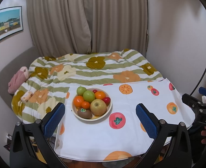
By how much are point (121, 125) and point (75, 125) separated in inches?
7.97

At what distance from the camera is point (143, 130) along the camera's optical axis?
0.962 ft

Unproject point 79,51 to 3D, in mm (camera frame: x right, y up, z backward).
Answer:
(-386, 534, -1278)

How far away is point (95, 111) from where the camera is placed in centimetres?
33.7

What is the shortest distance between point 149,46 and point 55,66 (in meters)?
1.595

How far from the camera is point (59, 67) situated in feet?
3.361

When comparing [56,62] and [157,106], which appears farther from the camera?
[56,62]

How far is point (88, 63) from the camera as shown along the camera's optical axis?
107.2 centimetres

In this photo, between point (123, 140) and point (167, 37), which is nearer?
point (123, 140)

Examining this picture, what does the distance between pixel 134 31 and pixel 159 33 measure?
0.460m

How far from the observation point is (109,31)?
3.902 feet

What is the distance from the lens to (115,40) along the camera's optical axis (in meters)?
1.278

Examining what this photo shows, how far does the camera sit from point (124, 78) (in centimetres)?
83.6

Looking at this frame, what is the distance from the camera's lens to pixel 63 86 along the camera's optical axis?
80.5 cm

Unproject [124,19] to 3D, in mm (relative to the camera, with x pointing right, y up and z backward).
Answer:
(358, 1031, -1035)

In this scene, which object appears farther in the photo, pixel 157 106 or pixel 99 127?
pixel 157 106

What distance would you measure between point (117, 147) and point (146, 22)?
1.639 meters
